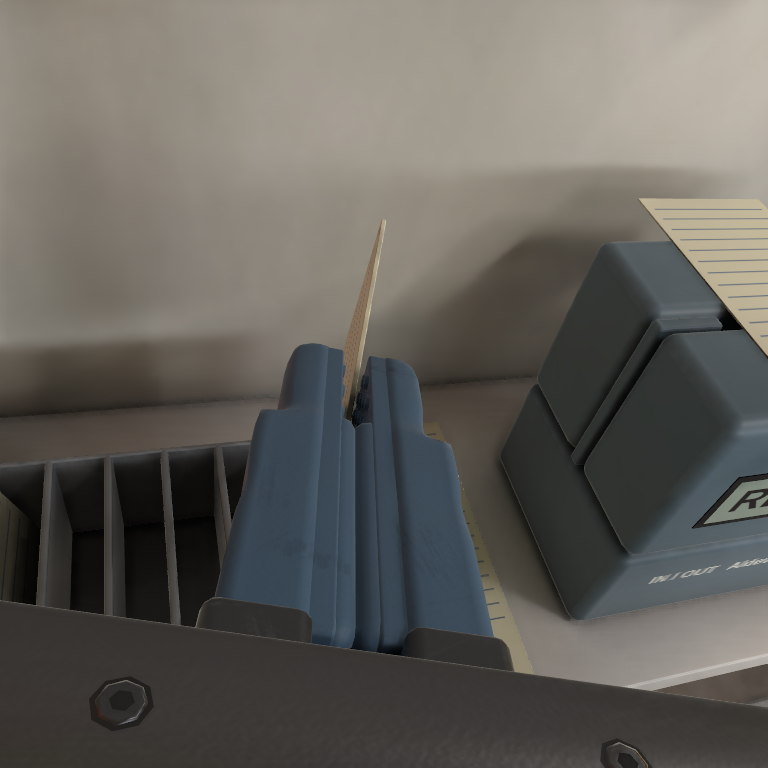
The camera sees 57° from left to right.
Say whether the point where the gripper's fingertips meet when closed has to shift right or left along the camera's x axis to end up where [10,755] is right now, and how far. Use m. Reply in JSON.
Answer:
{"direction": "left", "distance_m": 0.018}

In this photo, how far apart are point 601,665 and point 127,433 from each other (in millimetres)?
326

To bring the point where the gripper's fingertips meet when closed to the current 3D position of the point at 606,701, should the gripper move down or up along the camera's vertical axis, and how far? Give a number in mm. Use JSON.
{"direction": "down", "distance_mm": 25}

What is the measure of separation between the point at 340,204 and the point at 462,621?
13.43 inches

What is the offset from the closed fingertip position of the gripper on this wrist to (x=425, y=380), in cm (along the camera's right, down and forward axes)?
(4.0, -0.8, 38.5)

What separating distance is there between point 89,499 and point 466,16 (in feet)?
1.04

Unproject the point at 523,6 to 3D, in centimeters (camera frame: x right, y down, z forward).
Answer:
(6.7, -18.1, 34.1)

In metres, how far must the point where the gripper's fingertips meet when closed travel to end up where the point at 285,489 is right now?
0.05

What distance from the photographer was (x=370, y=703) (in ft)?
0.20

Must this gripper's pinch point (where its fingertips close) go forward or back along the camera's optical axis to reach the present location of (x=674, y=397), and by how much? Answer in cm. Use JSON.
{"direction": "forward", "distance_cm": 16.9}

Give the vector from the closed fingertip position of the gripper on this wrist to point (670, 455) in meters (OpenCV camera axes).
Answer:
(0.141, 0.028, 0.174)

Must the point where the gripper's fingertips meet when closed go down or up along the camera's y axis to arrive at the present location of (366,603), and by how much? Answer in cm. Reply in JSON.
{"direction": "down", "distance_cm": 2.2}

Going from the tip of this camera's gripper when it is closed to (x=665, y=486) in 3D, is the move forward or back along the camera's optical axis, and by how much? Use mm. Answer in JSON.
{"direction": "forward", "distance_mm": 179}

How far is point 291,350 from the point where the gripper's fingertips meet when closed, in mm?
330

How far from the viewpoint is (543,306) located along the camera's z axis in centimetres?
50.8

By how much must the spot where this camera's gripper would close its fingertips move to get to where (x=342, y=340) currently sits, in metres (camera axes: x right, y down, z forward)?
(-0.019, -0.035, 0.329)

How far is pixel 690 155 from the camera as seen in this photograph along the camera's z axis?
1.434ft

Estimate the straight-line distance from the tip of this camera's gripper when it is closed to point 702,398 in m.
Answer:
0.21

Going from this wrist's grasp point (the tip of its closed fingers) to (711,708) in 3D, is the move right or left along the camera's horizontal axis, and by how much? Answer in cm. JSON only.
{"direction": "right", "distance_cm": 4.1}

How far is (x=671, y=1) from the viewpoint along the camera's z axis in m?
0.36
